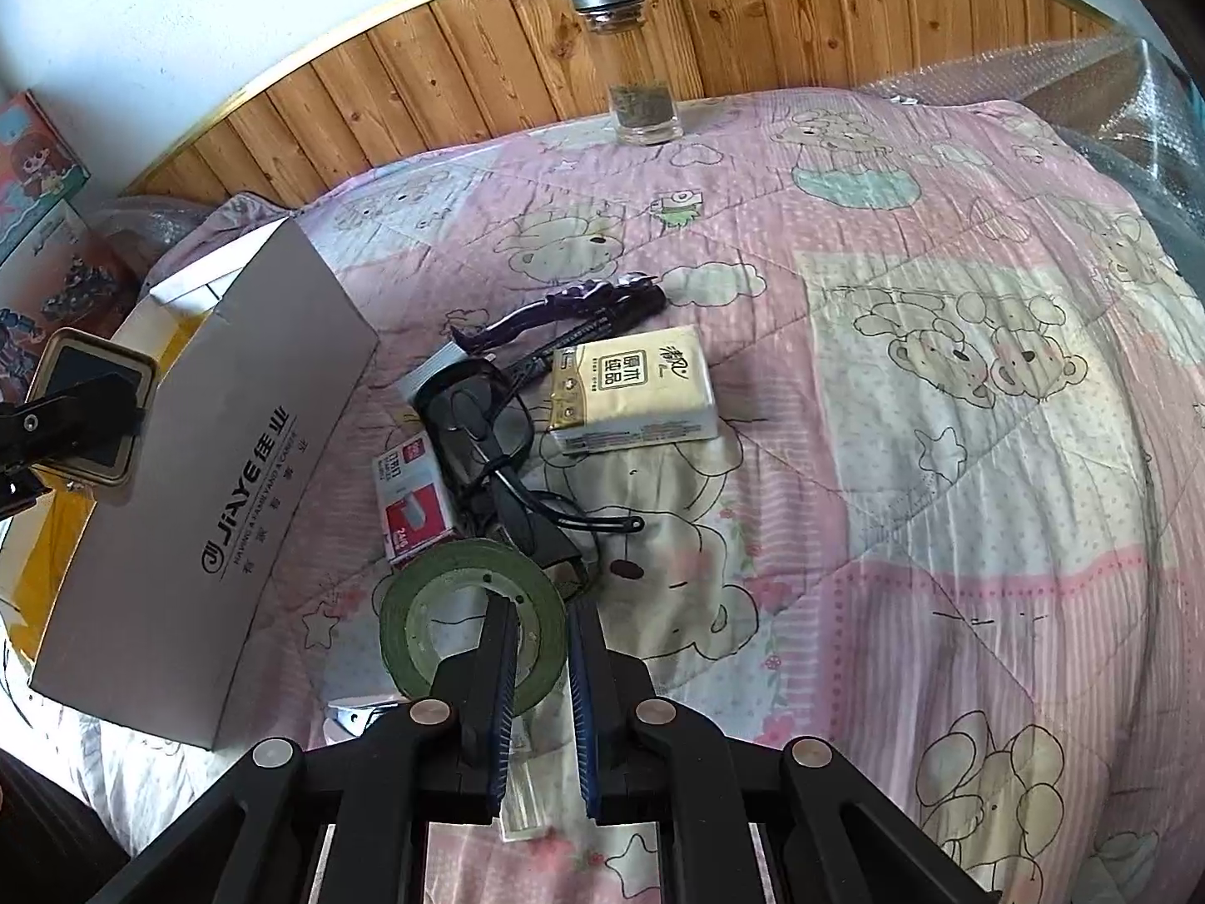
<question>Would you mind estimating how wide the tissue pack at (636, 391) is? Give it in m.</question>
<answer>0.073</answer>
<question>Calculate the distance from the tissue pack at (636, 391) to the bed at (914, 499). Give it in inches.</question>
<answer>5.3</answer>
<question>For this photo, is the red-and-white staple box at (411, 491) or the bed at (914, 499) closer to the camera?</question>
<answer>bed</answer>
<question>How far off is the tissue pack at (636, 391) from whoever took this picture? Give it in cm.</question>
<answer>22.1</answer>
